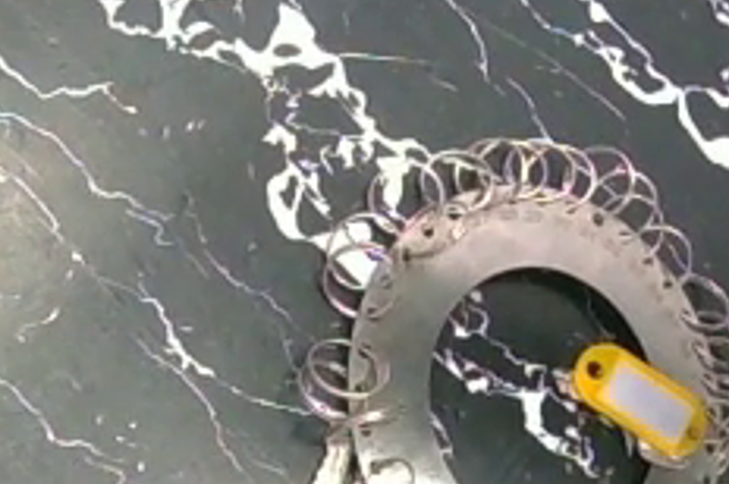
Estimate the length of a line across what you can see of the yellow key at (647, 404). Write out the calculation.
Physical span ≈ 5.0 cm
Opposite edges: (578, 357), (703, 442)
Apparent span = √((703 - 578)² + (442 - 357)²) = 151 px
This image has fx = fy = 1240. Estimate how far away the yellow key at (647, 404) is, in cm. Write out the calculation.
Depth = focal length · physical span / apparent span = 1240 · 5.0 / 151 = 41.1 cm
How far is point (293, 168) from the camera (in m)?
0.367
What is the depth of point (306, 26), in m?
0.379
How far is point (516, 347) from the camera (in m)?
0.388
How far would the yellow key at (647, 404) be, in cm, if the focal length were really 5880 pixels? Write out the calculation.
Depth = focal length · physical span / apparent span = 5880 · 5.0 / 151 = 194.7 cm
